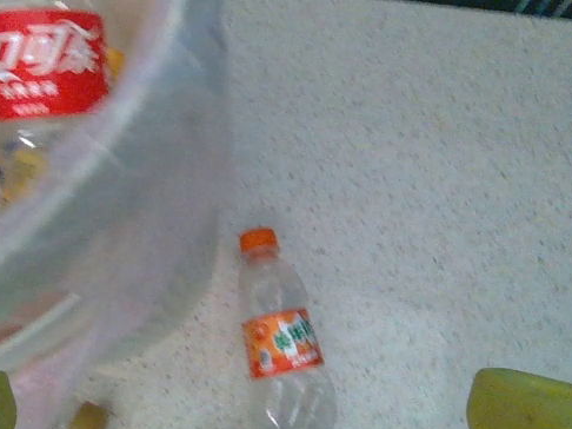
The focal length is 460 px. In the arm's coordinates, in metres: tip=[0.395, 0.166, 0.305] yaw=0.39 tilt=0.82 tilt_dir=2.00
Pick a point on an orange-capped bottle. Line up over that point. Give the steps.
Orange-capped bottle: at (284, 341)
Where the gripper would land: (252, 395)
Error right in the image ≈ 0.023 m
Error up in the image ≈ 0.036 m
Image right, in the arm's axes = (cos(yaw), sin(yaw)) = (cos(0.39), sin(0.39)) = (0.925, 0.380)
Image up, in the arm's axes = (-sin(yaw), cos(yaw)) = (-0.380, 0.925)
Move = error right × image right + error up × image up = 0.023 × (0.925, 0.380) + 0.036 × (-0.380, 0.925) = (0.008, 0.042) m
New position = tip + move = (0.395, 0.166) + (0.008, 0.042) = (0.403, 0.208) m
Length of the move = √(0.008² + 0.042²) = 0.043 m
Lined up before moving (within 0.02 m)? 0.043 ≥ 0.02, so no
